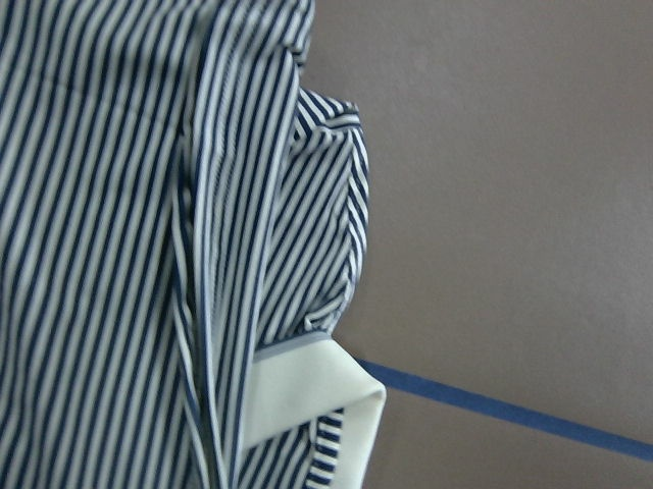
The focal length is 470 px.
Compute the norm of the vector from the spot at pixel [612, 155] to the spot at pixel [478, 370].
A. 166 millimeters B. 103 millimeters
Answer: A. 166 millimeters
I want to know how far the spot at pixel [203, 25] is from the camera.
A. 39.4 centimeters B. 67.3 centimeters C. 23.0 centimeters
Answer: C. 23.0 centimeters
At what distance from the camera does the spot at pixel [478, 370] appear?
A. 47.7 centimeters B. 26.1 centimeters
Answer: B. 26.1 centimeters
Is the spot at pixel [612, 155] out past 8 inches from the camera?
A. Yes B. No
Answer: A. Yes
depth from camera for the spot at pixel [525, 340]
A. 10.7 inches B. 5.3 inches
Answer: A. 10.7 inches
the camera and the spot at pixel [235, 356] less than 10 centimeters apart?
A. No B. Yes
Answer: A. No
